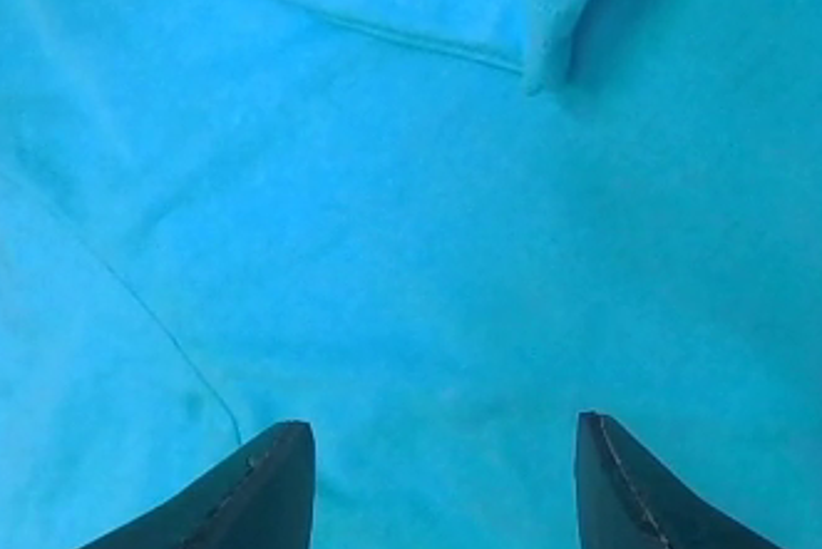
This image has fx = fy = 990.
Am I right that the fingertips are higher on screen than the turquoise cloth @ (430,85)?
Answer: No.
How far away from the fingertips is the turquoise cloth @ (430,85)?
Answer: 113mm.
